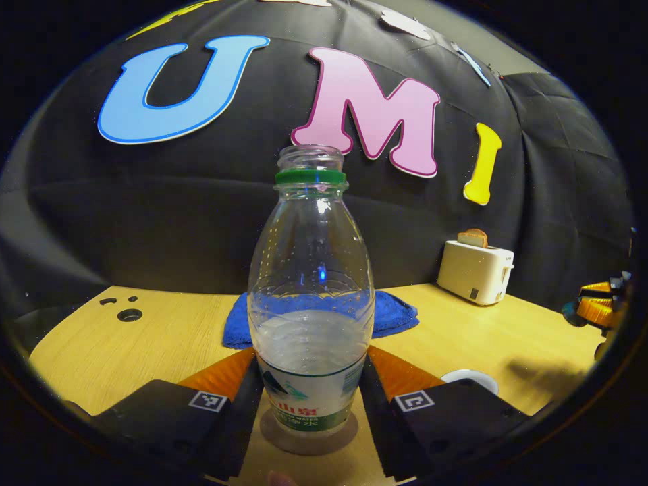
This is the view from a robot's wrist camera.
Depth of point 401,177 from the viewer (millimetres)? 433 millimetres.
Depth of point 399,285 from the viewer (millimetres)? 558 millimetres.
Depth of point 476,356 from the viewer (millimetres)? 254 millimetres.
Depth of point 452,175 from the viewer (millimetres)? 477 millimetres.
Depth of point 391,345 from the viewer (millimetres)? 317 millimetres.
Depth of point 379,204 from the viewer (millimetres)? 441 millimetres.
